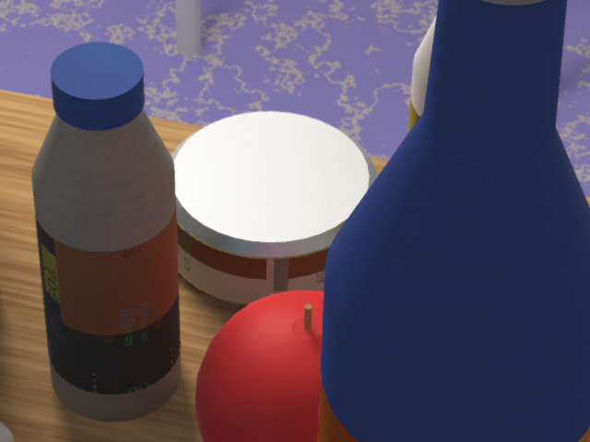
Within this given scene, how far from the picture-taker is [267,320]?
654 mm

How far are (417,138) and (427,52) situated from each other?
0.738ft

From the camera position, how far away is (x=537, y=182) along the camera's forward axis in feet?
1.51

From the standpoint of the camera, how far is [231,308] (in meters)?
0.75

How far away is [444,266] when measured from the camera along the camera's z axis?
1.530 feet

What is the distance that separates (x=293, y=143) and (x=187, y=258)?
0.214 feet

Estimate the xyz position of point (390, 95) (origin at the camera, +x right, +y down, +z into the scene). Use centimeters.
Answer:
(10.4, -13.7, 212.1)

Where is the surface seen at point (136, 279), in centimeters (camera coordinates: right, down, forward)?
(-5.4, 2.0, 66.4)

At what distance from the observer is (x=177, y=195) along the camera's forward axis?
2.456 ft

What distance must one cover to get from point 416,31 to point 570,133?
23.5cm

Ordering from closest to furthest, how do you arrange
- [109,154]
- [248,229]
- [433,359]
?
[433,359] < [109,154] < [248,229]

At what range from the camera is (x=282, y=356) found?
64.2 cm

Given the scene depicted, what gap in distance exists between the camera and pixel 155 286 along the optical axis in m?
0.67

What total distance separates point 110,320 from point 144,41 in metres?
1.53

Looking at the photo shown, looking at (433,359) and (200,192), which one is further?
(200,192)

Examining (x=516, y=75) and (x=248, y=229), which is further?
(x=248, y=229)

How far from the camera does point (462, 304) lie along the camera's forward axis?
1.536 feet
